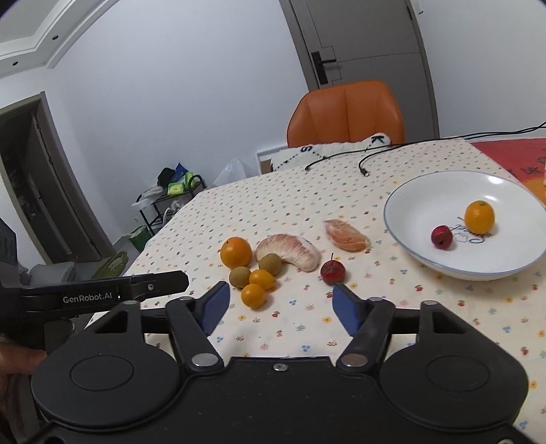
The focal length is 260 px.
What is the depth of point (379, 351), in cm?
6.0
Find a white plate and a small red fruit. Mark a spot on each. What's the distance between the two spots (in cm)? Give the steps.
White plate: at (437, 191), depth ≈ 29.4 cm
Small red fruit: at (333, 272), depth ≈ 24.5 cm
Difference in the image plane ≈ 18.2 cm
Depth difference = 29.4 − 24.5 = 4.9 cm
Total distance = √(difference in the image plane² + depth difference²) = √(18.2² + 4.9²) = 18.8 cm
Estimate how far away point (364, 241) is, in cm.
28.1
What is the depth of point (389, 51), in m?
1.286
